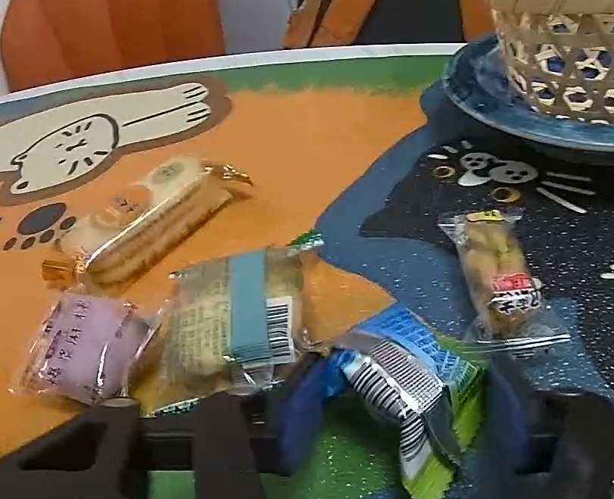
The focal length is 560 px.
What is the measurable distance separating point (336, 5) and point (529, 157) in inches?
20.05

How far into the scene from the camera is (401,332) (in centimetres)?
14.1

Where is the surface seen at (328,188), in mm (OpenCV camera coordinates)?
(10, -29, 273)

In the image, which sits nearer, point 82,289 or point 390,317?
point 390,317

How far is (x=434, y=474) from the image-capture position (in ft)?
0.43

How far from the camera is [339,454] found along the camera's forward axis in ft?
0.52

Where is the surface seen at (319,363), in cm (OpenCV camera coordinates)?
(0.3, 2.7, 13.3)

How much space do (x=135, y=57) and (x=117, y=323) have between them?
1.01m

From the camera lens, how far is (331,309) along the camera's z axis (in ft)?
0.69

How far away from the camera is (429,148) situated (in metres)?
0.28

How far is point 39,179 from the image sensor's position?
0.38m

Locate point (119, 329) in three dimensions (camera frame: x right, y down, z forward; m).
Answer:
(-0.067, 0.028, 0.192)

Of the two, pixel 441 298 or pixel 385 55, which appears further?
pixel 385 55

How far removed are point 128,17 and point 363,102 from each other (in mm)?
878

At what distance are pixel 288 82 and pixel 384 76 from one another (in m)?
0.07

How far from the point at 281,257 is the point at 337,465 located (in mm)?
80

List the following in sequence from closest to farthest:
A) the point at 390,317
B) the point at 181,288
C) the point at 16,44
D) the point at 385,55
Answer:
1. the point at 390,317
2. the point at 181,288
3. the point at 385,55
4. the point at 16,44

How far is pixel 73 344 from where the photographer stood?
19.2 cm

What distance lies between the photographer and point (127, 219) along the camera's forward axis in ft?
0.82

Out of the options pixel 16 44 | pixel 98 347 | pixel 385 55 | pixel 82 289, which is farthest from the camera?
pixel 16 44

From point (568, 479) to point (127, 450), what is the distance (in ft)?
0.21

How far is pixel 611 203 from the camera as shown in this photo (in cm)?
21.5

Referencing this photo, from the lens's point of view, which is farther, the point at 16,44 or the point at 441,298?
the point at 16,44
